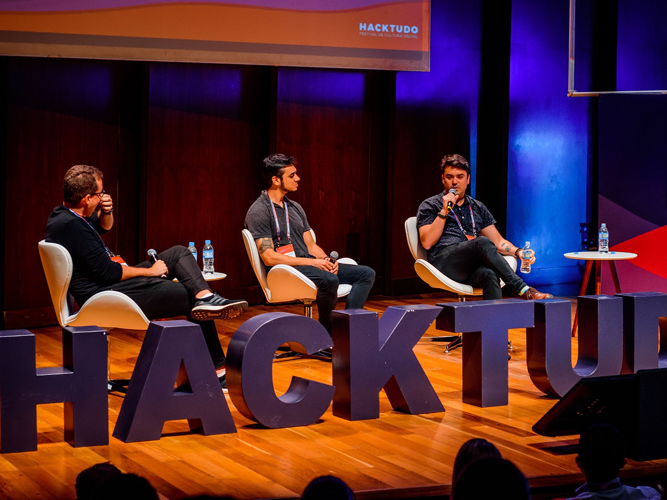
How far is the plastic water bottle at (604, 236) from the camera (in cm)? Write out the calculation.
Edge pixels: (603, 223), (603, 253)
True size ≈ 23.5 cm
Size in the image = 253 - 223 = 30 px
Focal length ≈ 840 px
Depth = focal length * true size / size in the image = 840 * 23.5 / 30 = 658.0 cm
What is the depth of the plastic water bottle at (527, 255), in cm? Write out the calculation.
Edge pixels: (529, 241), (525, 273)
True size ≈ 22.1 cm
Size in the image = sqrt((529 - 525)^2 + (273 - 241)^2) = 32 px
Depth = focal length * true size / size in the image = 840 * 22.1 / 32 = 580.1 cm
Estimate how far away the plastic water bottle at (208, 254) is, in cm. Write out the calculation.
Edge pixels: (207, 239), (208, 273)
True size ≈ 22.2 cm
Size in the image = sqrt((208 - 207)^2 + (273 - 239)^2) = 34 px
Depth = focal length * true size / size in the image = 840 * 22.2 / 34 = 548.5 cm
